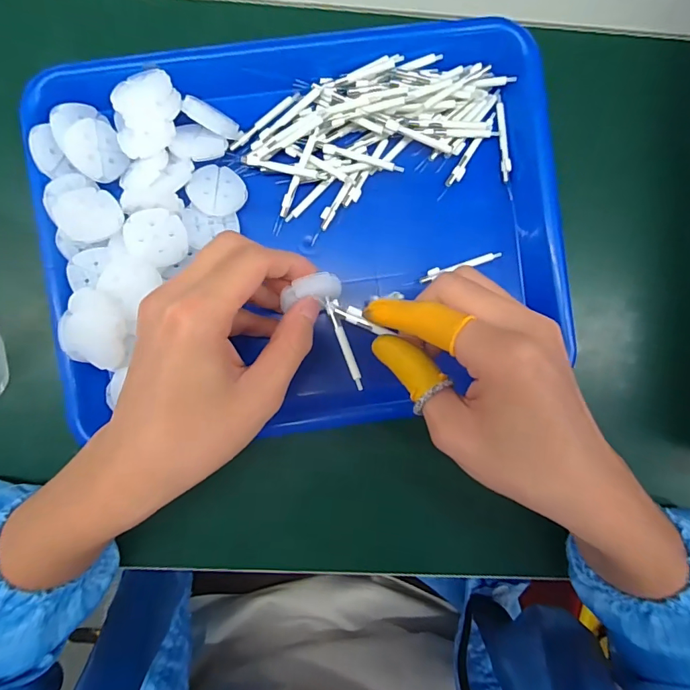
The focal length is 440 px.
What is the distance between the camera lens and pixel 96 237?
26.4 cm

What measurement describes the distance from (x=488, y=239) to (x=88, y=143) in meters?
0.265

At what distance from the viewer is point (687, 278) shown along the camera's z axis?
34.3 cm

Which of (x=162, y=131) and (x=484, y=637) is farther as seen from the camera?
(x=484, y=637)

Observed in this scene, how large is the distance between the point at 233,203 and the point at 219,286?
0.364 ft

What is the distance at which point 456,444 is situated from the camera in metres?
0.212

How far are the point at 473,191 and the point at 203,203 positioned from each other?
0.181 metres

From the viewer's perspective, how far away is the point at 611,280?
1.304 feet

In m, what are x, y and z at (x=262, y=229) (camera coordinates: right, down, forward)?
(-0.056, -0.077, 0.294)

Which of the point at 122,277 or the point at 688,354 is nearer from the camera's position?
the point at 122,277

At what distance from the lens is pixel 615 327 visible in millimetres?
318

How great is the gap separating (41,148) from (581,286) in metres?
0.444

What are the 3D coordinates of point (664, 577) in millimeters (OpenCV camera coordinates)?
(171, 124, 234)

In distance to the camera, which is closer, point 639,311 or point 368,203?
point 368,203

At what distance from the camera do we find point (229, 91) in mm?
287

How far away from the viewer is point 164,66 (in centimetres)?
26.6

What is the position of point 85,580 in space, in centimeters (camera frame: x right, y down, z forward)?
(-15.9, 14.4, 26.9)

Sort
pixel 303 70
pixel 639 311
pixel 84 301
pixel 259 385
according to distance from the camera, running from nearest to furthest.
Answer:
pixel 259 385 < pixel 84 301 < pixel 303 70 < pixel 639 311

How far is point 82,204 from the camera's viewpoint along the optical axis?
0.850ft

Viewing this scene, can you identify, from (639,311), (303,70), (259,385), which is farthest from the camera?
(639,311)

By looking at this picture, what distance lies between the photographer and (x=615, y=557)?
0.224 metres

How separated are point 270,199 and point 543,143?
18.4cm

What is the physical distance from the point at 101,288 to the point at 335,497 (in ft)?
0.722
